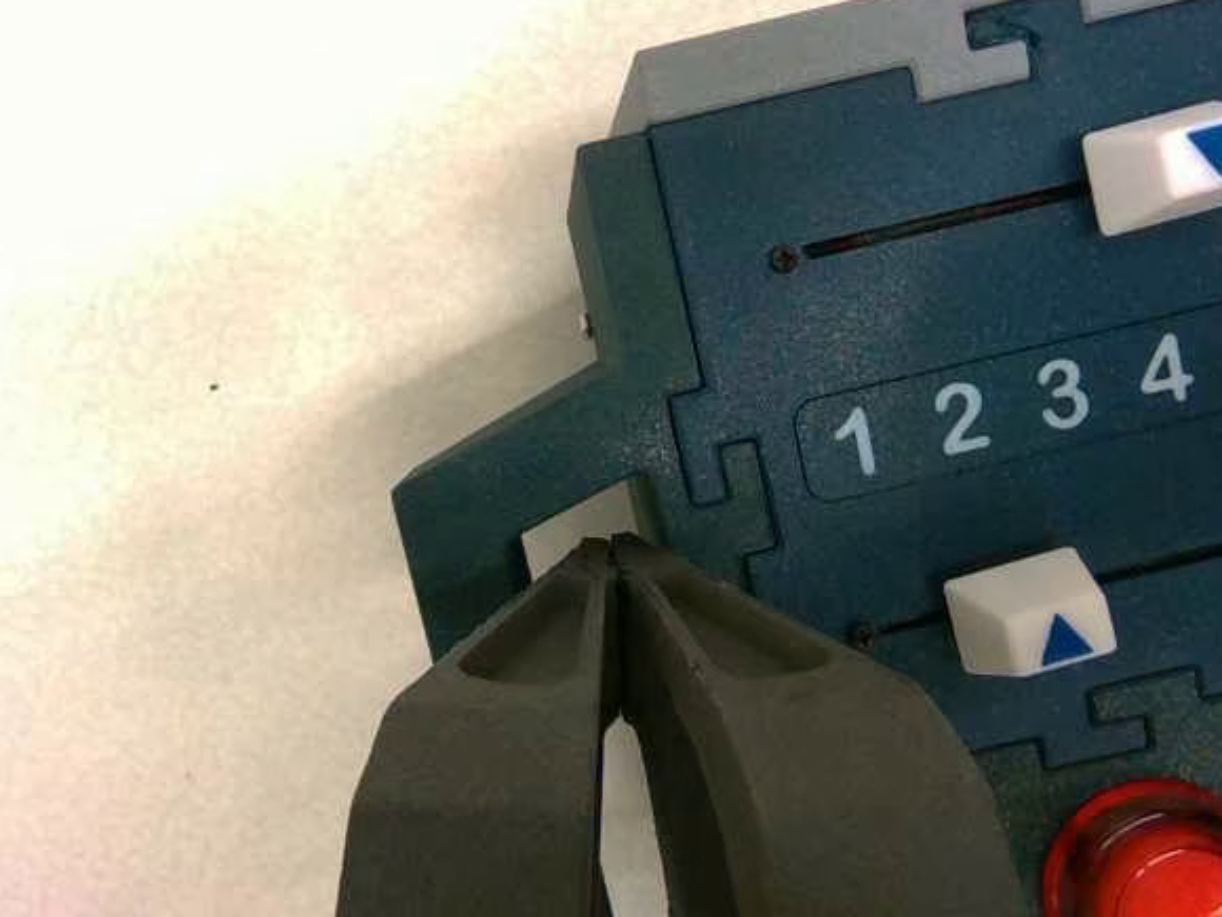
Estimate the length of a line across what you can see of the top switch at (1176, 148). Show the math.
Real size: about 1.4 cm
Endpoints: (1167, 112), (1194, 214)
Size in pixels = sqrt((1194 - 1167)^2 + (214 - 112)^2) = 106 px
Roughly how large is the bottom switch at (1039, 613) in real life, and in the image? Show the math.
Real size: about 2.1 cm
Endpoints: (954, 637), (1102, 596)
Size in pixels = sqrt((1102 - 954)^2 + (637 - 596)^2) = 154 px
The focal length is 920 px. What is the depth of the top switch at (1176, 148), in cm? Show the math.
Depth = focal length * real size / size in pixels = 920 * 1.4 / 106 = 12.2 cm
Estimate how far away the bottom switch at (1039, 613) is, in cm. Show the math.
Depth = focal length * real size / size in pixels = 920 * 2.1 / 154 = 12.5 cm
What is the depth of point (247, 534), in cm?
20.3
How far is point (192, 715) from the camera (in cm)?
21.0
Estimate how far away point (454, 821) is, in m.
0.069
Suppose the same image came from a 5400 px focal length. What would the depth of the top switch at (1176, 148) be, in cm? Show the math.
Depth = focal length * real size / size in pixels = 5400 * 1.4 / 106 = 71.3 cm
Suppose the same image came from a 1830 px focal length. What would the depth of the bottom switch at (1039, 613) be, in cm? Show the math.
Depth = focal length * real size / size in pixels = 1830 * 2.1 / 154 = 25.0 cm
